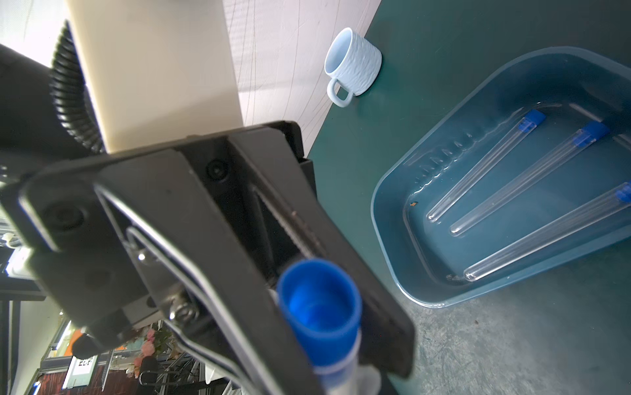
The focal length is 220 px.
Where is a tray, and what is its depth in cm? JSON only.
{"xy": [393, 239], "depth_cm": 30.2}
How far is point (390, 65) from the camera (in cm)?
45.2
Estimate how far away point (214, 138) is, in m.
0.076
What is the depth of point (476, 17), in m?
0.326
